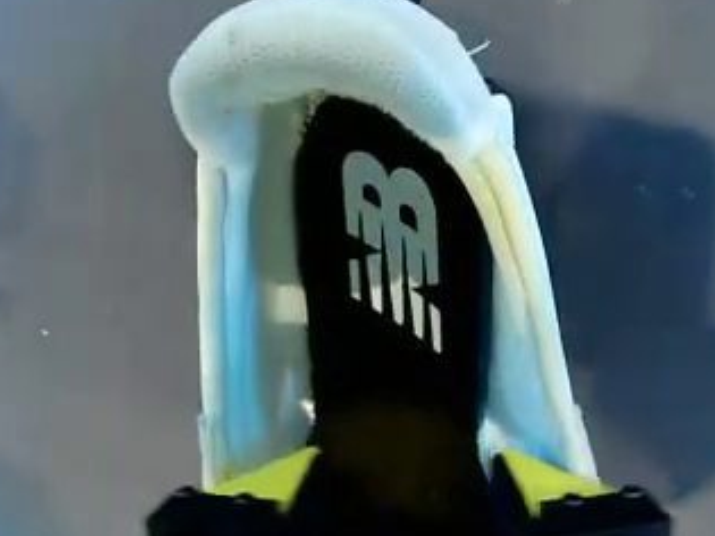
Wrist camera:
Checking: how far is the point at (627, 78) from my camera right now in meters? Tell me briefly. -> Somewhere near 0.154 meters.
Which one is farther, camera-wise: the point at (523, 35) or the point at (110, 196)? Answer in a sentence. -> The point at (110, 196) is more distant.
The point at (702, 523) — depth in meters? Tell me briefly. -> Somewhere near 0.188 meters.
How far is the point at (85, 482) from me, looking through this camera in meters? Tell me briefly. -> Around 0.227 meters.
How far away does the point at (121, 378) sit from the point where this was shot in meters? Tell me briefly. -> 0.207 meters.
